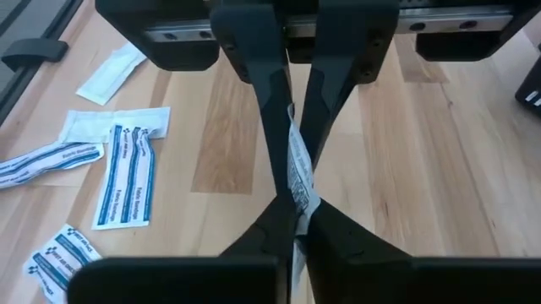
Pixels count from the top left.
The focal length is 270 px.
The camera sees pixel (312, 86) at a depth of 114 mm.
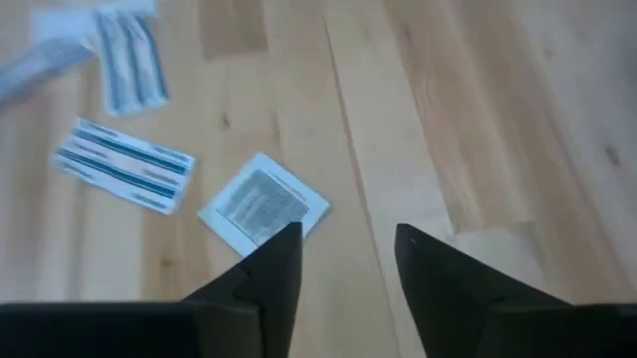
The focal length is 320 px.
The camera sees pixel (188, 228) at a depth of 182 mm.
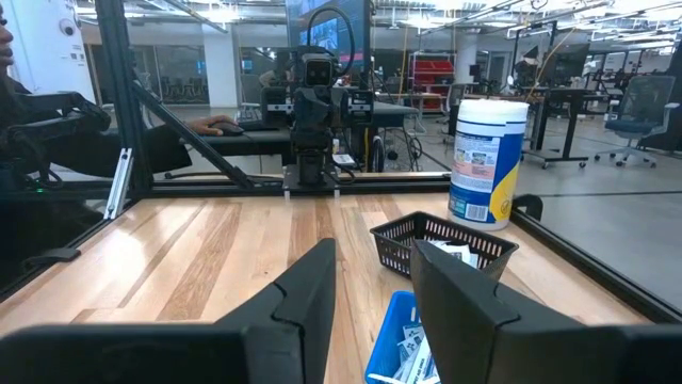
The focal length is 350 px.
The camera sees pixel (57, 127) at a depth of 754 mm.
